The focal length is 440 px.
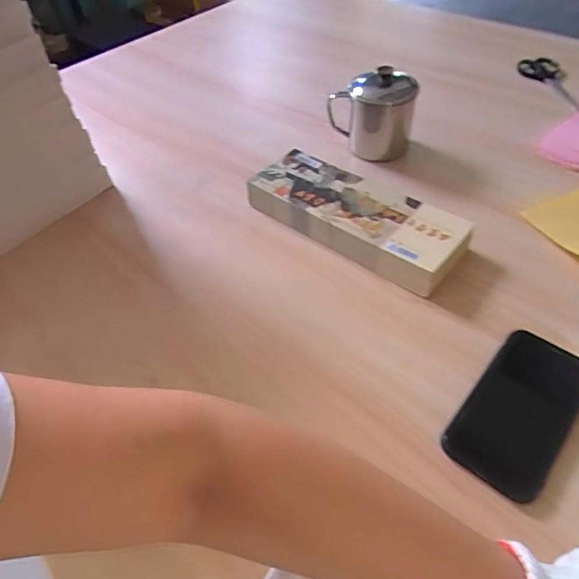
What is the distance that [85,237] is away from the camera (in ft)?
1.875

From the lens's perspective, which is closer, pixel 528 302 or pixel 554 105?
pixel 528 302

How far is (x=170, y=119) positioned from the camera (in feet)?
2.474

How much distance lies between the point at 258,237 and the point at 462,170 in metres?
0.282

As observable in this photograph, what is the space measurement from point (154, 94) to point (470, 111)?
573 mm

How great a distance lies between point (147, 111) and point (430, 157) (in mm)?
493

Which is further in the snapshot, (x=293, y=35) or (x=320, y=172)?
(x=293, y=35)

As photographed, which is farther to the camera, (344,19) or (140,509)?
(344,19)

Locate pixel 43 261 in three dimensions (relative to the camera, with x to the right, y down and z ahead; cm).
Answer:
(-30.7, -3.5, 55.6)

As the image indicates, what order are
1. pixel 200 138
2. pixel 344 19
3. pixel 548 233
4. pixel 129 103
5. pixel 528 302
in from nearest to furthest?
pixel 528 302 → pixel 548 233 → pixel 200 138 → pixel 129 103 → pixel 344 19

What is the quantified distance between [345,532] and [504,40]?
2.931 feet

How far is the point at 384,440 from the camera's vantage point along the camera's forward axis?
1.248ft

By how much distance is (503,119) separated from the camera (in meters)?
0.753

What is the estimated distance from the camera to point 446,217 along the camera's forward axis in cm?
49.9

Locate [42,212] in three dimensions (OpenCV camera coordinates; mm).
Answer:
(-384, -119, 689)

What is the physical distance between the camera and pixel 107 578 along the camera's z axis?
1.025 ft

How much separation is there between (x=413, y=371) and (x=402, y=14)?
0.739m

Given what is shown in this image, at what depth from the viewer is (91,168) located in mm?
622

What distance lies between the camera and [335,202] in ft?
1.746

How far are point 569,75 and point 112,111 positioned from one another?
798 millimetres

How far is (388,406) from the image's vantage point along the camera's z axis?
1.307 ft

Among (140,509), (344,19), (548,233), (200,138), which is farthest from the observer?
(344,19)

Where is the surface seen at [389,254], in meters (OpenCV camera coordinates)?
(0.107, -0.038, 0.476)
